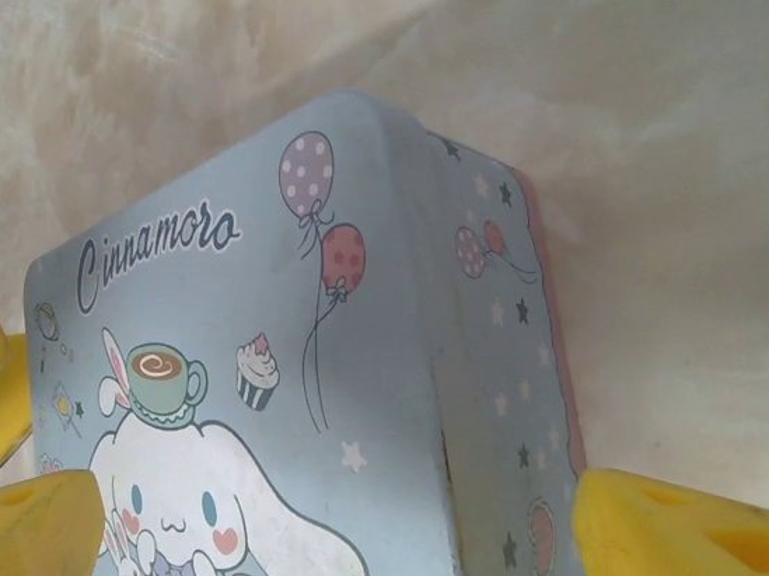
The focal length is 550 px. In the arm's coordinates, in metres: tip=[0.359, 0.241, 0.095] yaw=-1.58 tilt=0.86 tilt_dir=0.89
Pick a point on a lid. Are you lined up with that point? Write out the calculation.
Lid: pixel (293, 367)
Spot straight below the gripper: (365, 487)
Offset right in the picture ≈ -0.017 m
Offset up in the picture ≈ 0.021 m
Picture right, in the arm's axes = (cos(yaw), sin(yaw)) = (cos(-1.58), sin(-1.58)) = (-0.009, -1.000)
Picture up, in the arm's axes = (-sin(yaw), cos(yaw)) = (1.000, -0.009)
Move = offset right × picture right + offset up × picture up = -0.017 × (-0.009, -1.000) + 0.021 × (1.000, -0.009) = (0.021, 0.017) m
Target = tip + move = (0.359, 0.241) + (0.021, 0.017) = (0.380, 0.258) m
Length of the move = √(0.021² + 0.017²) = 0.027 m
Lined up (within 0.02 m)? 0.027 ≥ 0.02, so no
